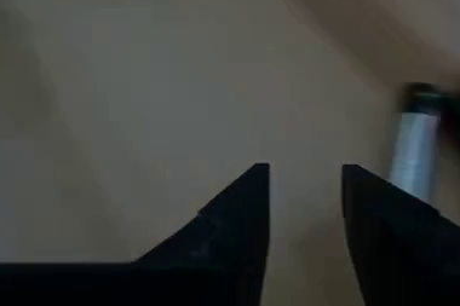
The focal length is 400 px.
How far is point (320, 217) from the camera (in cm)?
14.5
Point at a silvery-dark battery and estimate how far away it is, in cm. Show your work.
Pixel: (413, 166)
Edges: (397, 138), (434, 144)
Apparent span = √((434 - 397)² + (144 - 138)²) = 37 px
Physical span ≈ 1.4 cm
Depth = focal length × physical span / apparent span = 400 × 1.4 / 37 = 15.1 cm
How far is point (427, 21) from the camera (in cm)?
16.9
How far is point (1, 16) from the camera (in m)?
0.19
